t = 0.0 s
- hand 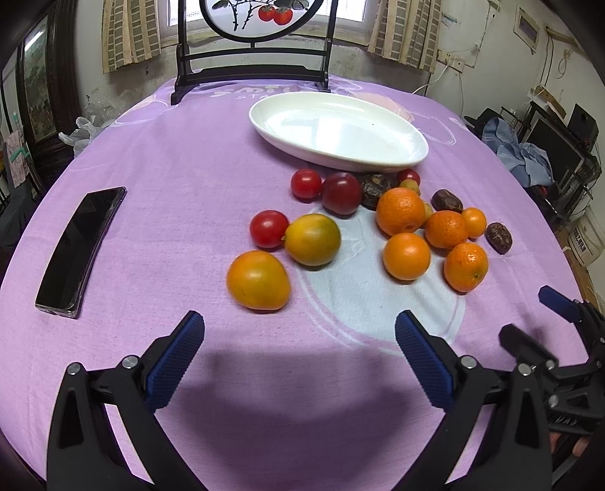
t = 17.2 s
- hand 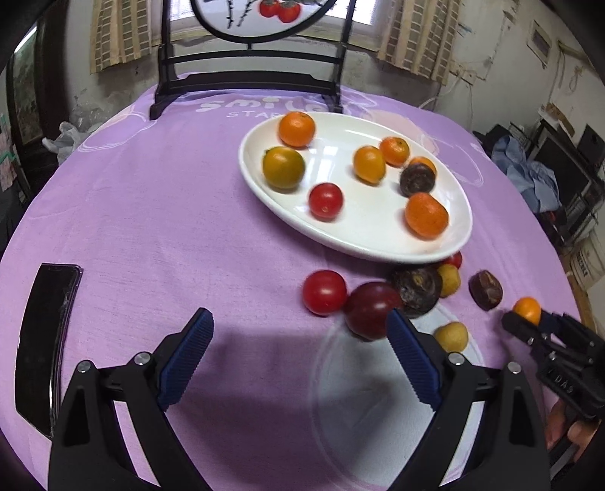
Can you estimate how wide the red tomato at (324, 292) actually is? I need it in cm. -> 2.9 centimeters
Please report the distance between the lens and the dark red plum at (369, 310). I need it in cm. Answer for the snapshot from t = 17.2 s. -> 12.7 centimeters
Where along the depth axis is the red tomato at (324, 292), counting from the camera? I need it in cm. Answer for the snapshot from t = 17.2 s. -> 13.8 centimeters
